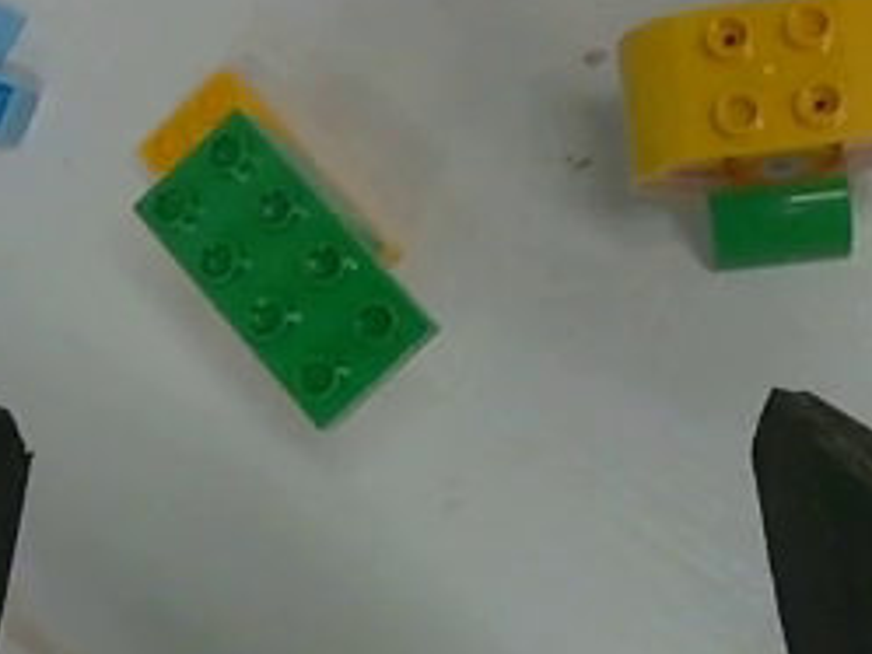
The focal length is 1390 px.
If the green brick @ <288, 264> had to be moved to sit on the centre marker, should it go left or right? Answer: Right
Would a gripper nudging the green brick @ <288, 264> straight to the image's closest side edge push it right or left? Answer: Left
